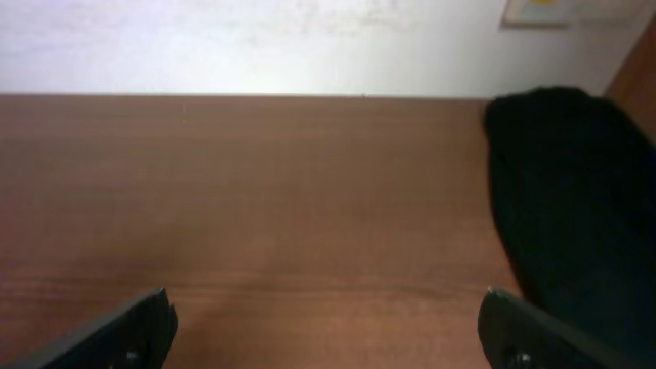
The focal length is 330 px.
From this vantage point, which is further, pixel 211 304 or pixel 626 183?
pixel 626 183

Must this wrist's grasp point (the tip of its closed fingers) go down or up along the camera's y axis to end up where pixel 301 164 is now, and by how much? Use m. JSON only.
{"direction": "up", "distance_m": 0.061}

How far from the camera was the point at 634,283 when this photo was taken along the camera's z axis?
31.5cm

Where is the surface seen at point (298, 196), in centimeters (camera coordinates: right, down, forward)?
(-3.2, 1.6, 41.2)

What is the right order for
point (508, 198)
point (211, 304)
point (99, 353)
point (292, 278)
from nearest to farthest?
1. point (99, 353)
2. point (211, 304)
3. point (292, 278)
4. point (508, 198)

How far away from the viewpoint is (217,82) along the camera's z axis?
60.6 cm

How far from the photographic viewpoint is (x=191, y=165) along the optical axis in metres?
0.45

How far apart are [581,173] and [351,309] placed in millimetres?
362

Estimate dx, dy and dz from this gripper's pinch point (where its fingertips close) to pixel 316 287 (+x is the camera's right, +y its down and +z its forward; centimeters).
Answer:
(-0.8, 6.4, 21.9)

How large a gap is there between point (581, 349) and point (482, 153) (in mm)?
482

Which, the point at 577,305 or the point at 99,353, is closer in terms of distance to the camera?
the point at 99,353

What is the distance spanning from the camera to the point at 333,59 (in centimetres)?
58.5

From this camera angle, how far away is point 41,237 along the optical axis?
35.1 centimetres

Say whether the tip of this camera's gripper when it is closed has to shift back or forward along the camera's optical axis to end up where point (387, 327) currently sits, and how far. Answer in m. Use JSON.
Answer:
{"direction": "forward", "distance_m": 0.191}

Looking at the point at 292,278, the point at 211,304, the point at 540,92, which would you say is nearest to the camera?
the point at 211,304

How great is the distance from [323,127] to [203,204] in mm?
232

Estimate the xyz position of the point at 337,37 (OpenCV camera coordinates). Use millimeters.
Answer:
(22, -247, 561)

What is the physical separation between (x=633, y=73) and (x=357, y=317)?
66.4 centimetres

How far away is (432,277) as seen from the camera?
32.6 centimetres

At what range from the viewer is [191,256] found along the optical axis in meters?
0.34

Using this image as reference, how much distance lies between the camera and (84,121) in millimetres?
534

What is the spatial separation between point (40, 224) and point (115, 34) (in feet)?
1.14

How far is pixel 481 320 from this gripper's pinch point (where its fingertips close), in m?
0.05

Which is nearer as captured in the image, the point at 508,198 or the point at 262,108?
the point at 508,198

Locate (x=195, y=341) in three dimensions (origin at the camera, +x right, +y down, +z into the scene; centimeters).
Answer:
(-10.7, 13.0, 27.1)

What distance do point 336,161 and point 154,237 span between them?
247mm

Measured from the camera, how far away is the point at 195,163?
45.7 centimetres
